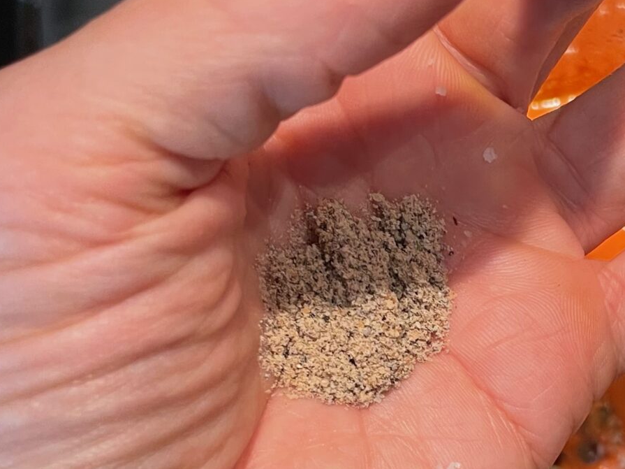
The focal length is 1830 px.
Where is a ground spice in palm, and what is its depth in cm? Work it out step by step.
Position in the image: (353, 299)
Opposite edges: (283, 393), (425, 203)
Span in the image = √((425 − 283)² + (393 − 203)²) = 237 px
True span ≈ 3.4 cm
Distance from the camera = focal length × true span / span in the image = 1830 × 3.4 / 237 = 26.3 cm
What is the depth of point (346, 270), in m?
0.263
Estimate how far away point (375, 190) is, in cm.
27.1
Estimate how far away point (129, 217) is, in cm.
22.7
